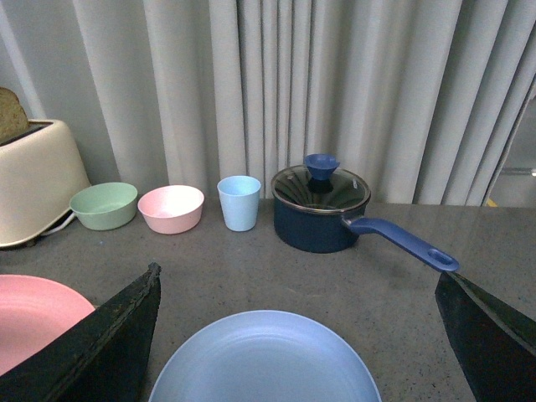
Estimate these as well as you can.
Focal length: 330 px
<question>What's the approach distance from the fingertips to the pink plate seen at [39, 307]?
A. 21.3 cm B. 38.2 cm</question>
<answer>A.</answer>
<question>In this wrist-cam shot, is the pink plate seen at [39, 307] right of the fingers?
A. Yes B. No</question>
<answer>B.</answer>
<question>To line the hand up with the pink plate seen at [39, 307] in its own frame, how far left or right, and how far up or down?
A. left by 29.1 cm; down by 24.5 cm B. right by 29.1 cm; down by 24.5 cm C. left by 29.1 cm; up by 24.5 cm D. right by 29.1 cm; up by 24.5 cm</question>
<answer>A.</answer>
